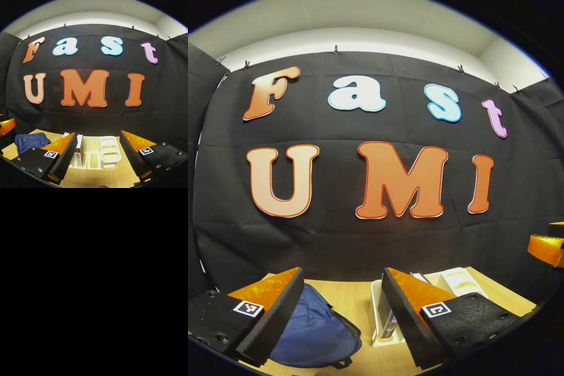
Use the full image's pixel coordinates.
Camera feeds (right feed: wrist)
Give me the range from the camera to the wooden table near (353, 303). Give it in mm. Roughly 537 mm
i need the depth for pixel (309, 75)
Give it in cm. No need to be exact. Roughly 62 cm
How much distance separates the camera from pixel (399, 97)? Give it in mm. Roughly 696 mm
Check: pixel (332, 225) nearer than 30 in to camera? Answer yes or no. Yes
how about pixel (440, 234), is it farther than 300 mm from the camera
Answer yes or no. Yes
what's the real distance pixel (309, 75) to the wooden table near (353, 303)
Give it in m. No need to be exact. Roughly 1.23 m
